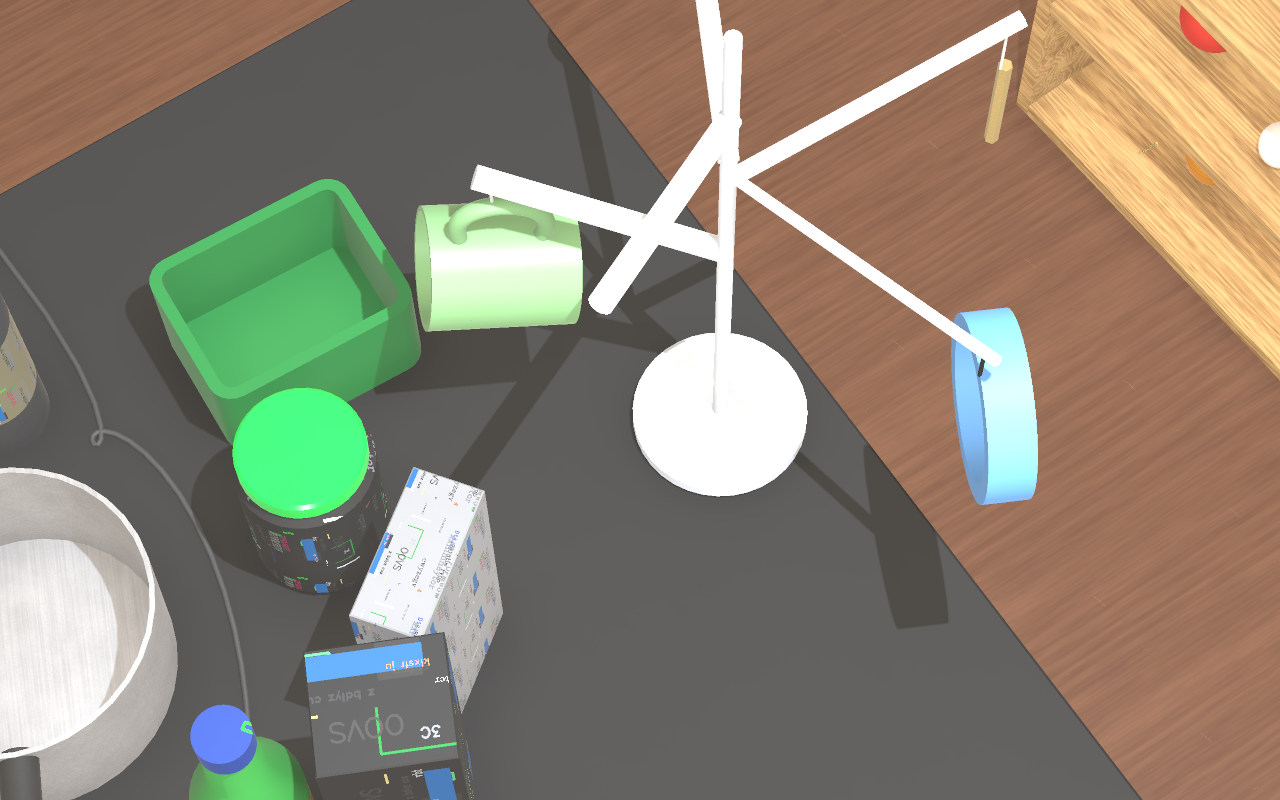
The box near (435, 575) lies at roughly 1.47 metres from the camera.
The mug near (496, 266) appears at a camera distance of 1.54 metres.
The camera depth at the jar near (310, 489) is 1.56 metres.
Weighing point (1101, 540) against point (191, 541) for camera distance, the nearer is point (191, 541).
From the camera's viewpoint, the closer of point (29, 40) and point (294, 234) is point (294, 234).
The range from the camera to point (163, 317) is 1.68 metres.
The camera depth at point (525, 215) is 1.52 metres.
